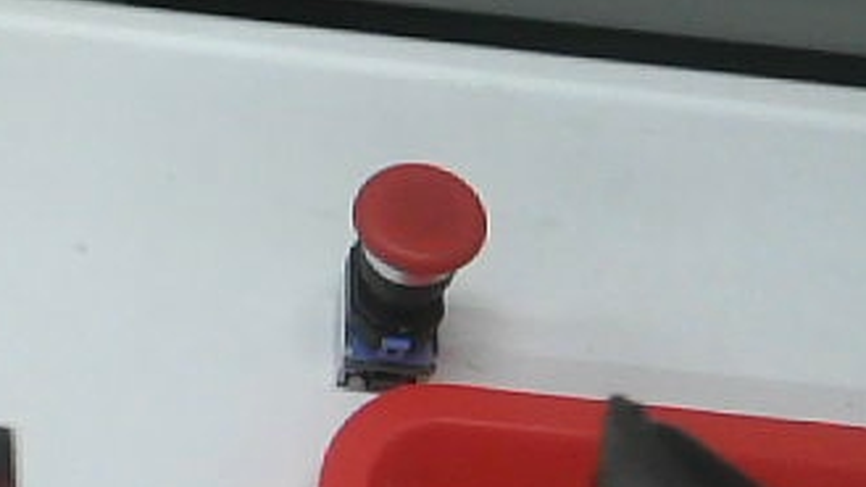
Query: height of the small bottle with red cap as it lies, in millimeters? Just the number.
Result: 75
